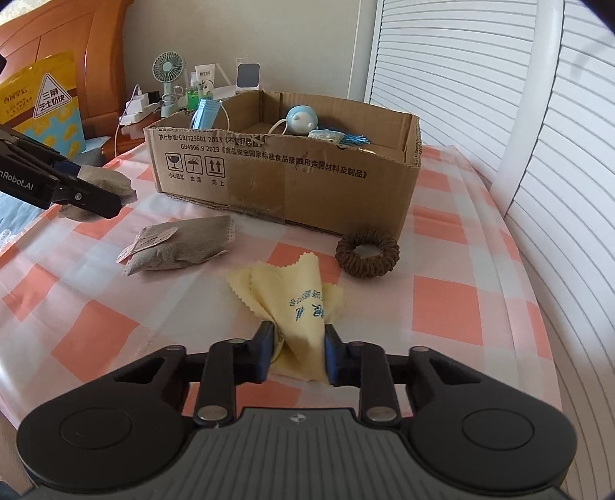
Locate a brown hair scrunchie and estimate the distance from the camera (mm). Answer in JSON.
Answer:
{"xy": [367, 252], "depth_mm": 219}

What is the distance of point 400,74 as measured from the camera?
650mm

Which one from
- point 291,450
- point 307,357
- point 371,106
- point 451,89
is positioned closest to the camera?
point 291,450

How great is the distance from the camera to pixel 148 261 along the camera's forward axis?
193 millimetres

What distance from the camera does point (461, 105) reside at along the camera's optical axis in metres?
0.44

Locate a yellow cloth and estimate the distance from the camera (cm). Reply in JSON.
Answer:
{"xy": [295, 304], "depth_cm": 14.7}

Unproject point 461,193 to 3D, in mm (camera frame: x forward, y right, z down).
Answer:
(323, 213, -94)

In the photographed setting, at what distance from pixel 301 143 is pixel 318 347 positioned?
144mm

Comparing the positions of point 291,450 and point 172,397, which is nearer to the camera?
point 291,450

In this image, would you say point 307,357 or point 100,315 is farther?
point 100,315

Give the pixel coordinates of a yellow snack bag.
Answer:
(42, 103)

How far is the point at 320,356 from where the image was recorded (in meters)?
0.13

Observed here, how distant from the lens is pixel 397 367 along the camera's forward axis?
0.09 metres

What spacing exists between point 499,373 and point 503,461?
15.0 centimetres

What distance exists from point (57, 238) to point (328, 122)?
403 mm

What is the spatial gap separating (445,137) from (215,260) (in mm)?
558

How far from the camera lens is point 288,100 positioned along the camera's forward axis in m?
0.40

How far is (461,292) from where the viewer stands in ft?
0.65

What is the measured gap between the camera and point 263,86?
0.88 m

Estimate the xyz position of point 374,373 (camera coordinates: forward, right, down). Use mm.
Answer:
(75, 22, 31)
